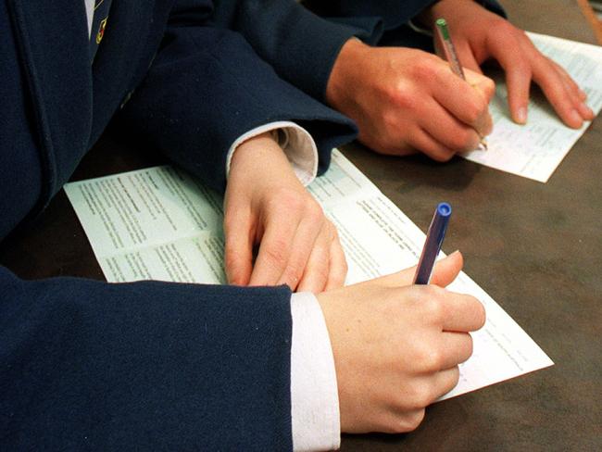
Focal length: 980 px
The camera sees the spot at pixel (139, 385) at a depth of 0.579m.
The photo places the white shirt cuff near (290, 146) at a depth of 0.830m.
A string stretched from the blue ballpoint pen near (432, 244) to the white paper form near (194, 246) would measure 0.215m.
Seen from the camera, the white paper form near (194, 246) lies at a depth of 0.735m.
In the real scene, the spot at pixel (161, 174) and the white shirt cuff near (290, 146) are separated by 0.112m, point to point.
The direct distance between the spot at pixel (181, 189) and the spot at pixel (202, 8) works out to 0.205m.
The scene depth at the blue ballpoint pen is 0.592m.
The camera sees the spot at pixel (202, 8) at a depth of 0.915m.
